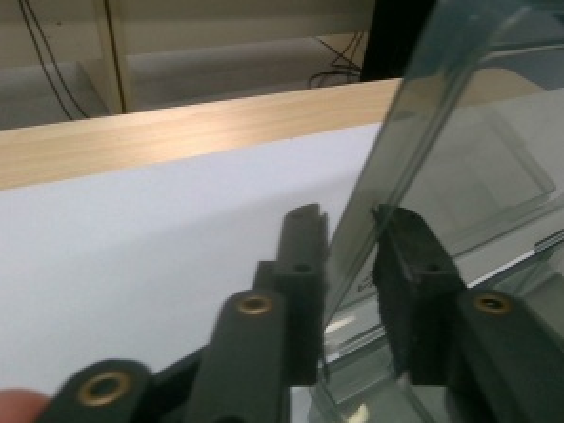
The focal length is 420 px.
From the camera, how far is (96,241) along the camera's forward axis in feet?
0.760

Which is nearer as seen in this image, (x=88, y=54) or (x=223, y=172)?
(x=223, y=172)

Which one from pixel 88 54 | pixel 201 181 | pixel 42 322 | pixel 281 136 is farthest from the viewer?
pixel 88 54

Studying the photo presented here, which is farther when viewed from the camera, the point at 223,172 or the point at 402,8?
the point at 402,8

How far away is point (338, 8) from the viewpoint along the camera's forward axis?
1.578 m

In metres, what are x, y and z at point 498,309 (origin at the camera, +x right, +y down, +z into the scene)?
(0.035, 0.016, 0.065)

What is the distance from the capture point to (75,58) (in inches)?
49.40

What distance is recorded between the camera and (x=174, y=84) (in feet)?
5.699

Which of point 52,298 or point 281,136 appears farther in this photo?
point 281,136

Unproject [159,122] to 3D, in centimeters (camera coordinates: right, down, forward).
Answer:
(-10.3, -7.5, 35.8)

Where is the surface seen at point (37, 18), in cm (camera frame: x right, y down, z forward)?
(-64.6, -51.2, 113.8)

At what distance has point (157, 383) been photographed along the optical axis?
0.062 meters

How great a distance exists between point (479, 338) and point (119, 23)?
1424 mm

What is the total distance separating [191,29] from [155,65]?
1.673 feet

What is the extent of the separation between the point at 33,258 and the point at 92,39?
1.231m

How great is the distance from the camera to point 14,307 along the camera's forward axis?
19.9 centimetres

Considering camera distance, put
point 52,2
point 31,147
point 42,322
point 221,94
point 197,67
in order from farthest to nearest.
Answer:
point 197,67, point 221,94, point 52,2, point 31,147, point 42,322

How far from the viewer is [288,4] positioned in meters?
1.474

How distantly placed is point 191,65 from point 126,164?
1688 mm

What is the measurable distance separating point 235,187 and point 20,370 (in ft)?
0.489

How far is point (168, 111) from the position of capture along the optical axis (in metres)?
0.373

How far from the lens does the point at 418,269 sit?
76mm

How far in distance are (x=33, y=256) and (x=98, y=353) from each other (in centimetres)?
7.0
